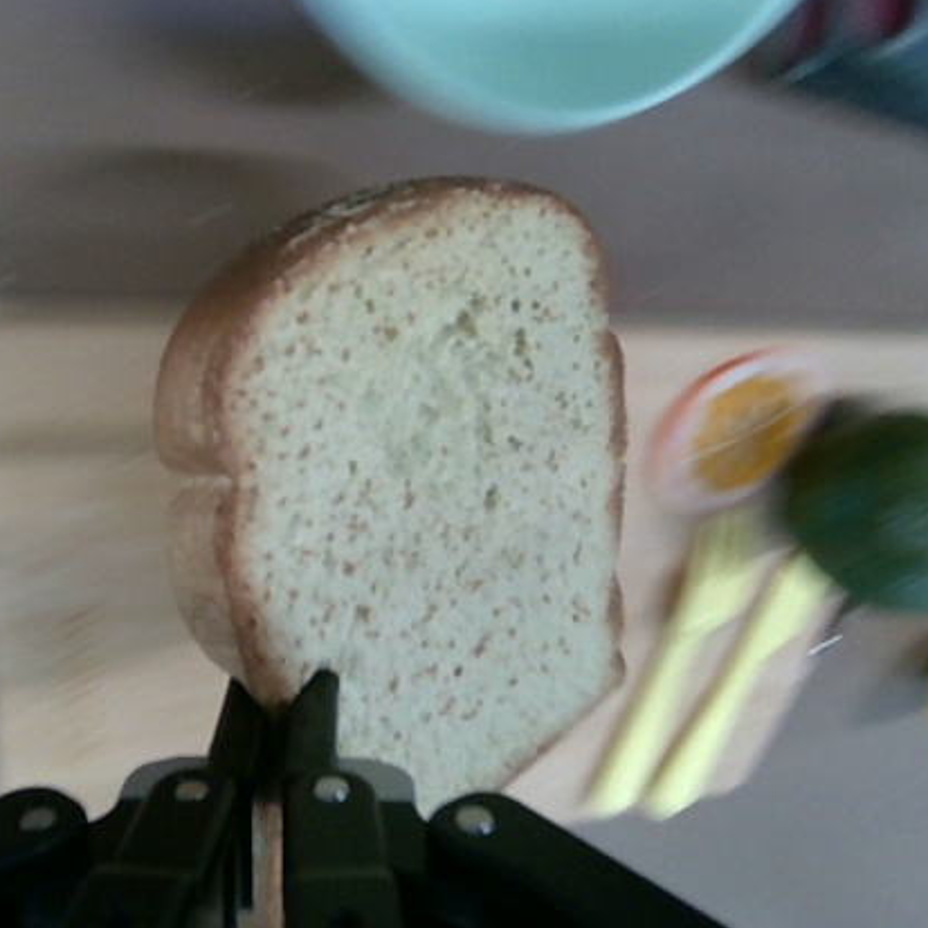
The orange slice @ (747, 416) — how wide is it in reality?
Roughly 6.4 cm.
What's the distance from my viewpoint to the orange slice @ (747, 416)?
Roughly 27.9 cm.
